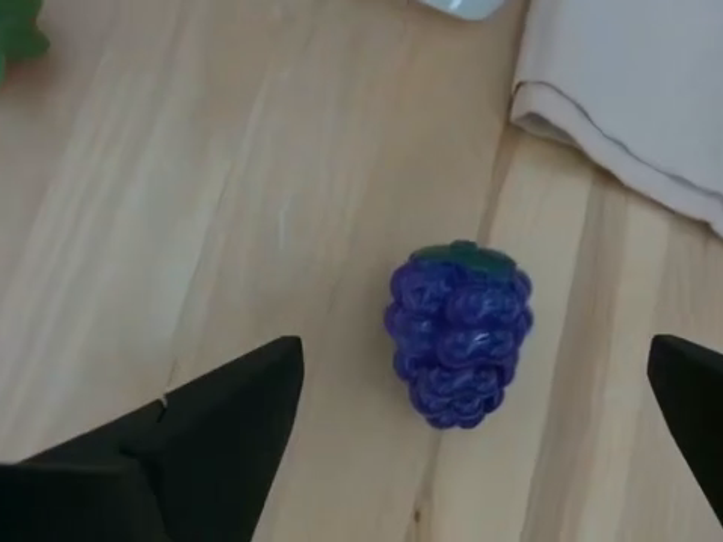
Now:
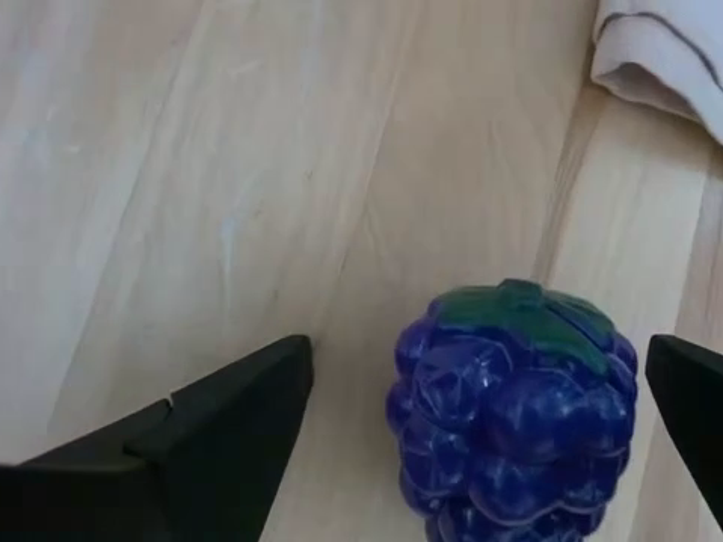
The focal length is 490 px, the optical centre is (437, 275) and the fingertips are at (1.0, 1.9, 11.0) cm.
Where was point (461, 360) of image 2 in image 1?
[429, 278]
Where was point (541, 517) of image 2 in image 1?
[477, 370]
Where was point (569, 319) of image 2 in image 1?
[491, 257]
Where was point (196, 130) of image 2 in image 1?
[261, 154]
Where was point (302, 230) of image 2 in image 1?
[326, 216]
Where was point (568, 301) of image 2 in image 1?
[492, 250]
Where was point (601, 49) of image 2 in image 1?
[515, 103]
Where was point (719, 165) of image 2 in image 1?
[599, 176]
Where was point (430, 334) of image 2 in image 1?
[412, 269]
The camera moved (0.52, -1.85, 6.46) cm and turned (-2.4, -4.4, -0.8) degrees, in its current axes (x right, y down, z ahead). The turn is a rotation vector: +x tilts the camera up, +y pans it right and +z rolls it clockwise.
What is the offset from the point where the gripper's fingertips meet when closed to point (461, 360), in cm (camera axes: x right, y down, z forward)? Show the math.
Match in image 1: (429, 278)
Lens distortion: small
Without the rotation = (429, 278) rotated by (2.4, 4.4, 0.8) degrees = (467, 258)
Disparity in y = 258 - 360 = -102 px
Pixels from centre = 258 - 275 = -17 px
Depth = (focal length · move down - pixels from centre · move ahead) / disparity = (490 · (-1.85) - (-17) · 6.46) / (-102) = (-906.5 - (-109.82)) / (-102) = -796.68 / (-102) = 7.8 cm
Right of the camera = (x - centre x) · depth / focal length = (461 - 437) · 7.8 / 490 = 0.4 cm
Down from the camera = (y - centre y) · depth / focal length = (360 - 275) · 7.8 / 490 = 1.4 cm
Offset = (right, down, depth) - fingertips = (0.4, 1.4, 7.8) - (1.0, 1.9, 11.0) = (-0.6, -0.5, -3.2) cm
Between the fingers? maybe
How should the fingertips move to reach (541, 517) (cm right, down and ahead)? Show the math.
Match in image 1: (477, 370)
Lens distortion: small
Without the rotation = (477, 370) rotated by (2.4, 4.4, 0.8) degrees = (514, 350)
Disparity in y = 350 - 517 = -167 px
Pixels from centre = 350 - 275 = 75 px
Depth = (focal length · move down - pixels from centre · move ahead) / disparity = (490 · (-1.85) - 75 · 6.46) / (-167) = (-906.5 - 484.5) / (-167) = -1391 / (-167) = 8.3 cm
Right of the camera = (x - centre x) · depth / focal length = (541 - 437) · 8.3 / 490 = 1.8 cm
Down from the camera = (y - centre y) · depth / focal length = (517 - 275) · 8.3 / 490 = 4.1 cm
Offset = (right, down, depth) - fingertips = (1.8, 4.1, 8.3) - (1.0, 1.9, 11.0) = (0.8, 2.2, -2.7) cm
Between the fingers? maybe
